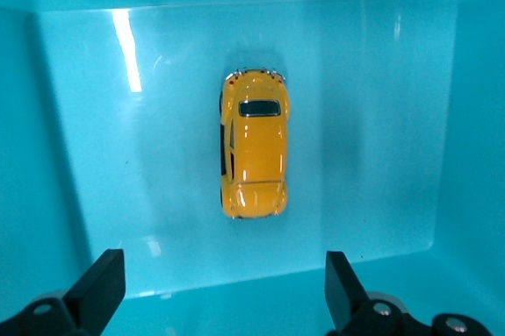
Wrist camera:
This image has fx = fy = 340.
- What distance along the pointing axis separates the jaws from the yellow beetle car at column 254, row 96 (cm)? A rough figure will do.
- 4 cm more.
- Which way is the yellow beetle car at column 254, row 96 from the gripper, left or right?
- Easy: right.
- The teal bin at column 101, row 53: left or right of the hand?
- Left, no doubt.
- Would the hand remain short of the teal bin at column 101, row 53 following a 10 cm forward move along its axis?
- no
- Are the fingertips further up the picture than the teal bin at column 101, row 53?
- No.
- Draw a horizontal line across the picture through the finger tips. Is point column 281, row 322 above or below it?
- In the picture, point column 281, row 322 is below the finger tips.
